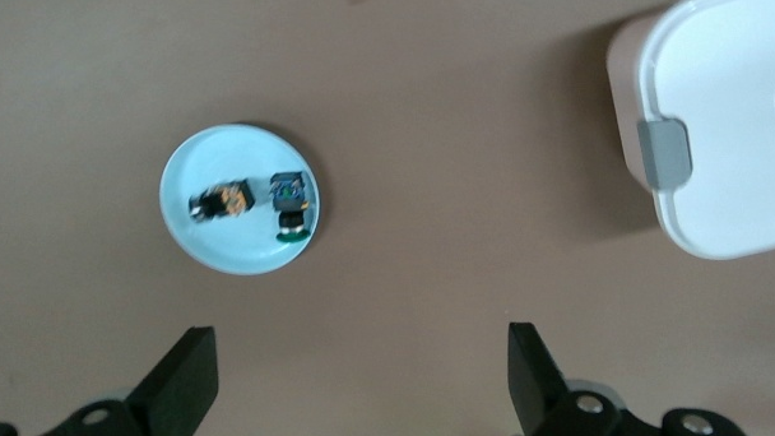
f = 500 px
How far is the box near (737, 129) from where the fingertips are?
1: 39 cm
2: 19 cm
1
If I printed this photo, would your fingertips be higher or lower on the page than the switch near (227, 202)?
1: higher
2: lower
2
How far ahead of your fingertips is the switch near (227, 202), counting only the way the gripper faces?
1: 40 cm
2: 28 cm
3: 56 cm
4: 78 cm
1
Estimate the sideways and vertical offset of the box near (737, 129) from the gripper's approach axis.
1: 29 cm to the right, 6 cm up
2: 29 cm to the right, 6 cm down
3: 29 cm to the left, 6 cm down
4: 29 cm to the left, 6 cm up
1
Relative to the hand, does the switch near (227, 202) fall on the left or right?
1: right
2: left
2
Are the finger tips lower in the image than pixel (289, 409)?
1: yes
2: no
2
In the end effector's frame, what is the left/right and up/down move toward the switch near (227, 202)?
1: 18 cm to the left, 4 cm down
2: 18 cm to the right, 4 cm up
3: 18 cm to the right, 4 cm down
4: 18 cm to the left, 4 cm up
1
